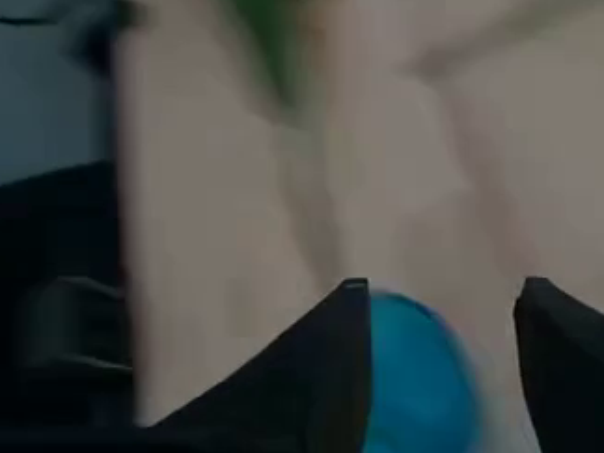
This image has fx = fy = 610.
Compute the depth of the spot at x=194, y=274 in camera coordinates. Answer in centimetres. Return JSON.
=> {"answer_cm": 34.3}
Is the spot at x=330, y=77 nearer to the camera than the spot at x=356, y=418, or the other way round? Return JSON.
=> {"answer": "spot at x=356, y=418"}
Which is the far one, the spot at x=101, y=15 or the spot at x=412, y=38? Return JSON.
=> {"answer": "spot at x=101, y=15"}
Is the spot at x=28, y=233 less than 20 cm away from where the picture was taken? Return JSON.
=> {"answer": false}
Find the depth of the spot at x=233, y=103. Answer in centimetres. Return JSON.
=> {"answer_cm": 38.5}
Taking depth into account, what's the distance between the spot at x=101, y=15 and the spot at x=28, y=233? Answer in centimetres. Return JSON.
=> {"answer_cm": 18.8}
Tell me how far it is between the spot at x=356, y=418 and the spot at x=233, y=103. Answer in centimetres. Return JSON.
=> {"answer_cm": 32.0}
